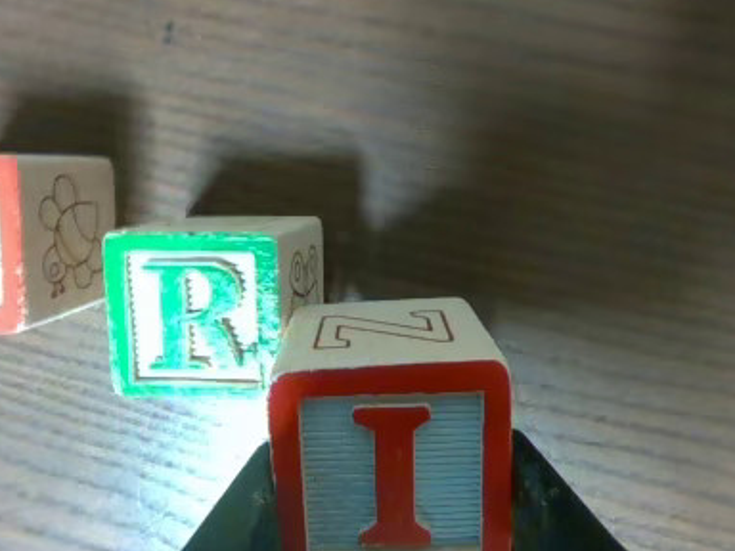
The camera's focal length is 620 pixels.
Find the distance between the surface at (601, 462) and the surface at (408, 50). The 3D distance between the surface at (601, 462) and the surface at (408, 50) comes to 9.0 cm.
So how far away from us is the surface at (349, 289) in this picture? The distance from the camera to the surface at (349, 289) is 12.7 cm.
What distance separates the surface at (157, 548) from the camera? The surface at (157, 548) is at a depth of 14.5 cm.
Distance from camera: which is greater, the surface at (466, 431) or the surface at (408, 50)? Of the surface at (466, 431) and the surface at (408, 50), the one with the larger depth is the surface at (408, 50).
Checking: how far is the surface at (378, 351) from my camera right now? Looking through the camera, the surface at (378, 351) is about 8.3 cm away.
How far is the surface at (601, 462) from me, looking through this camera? The camera is separated from the surface at (601, 462) by 12.5 cm.
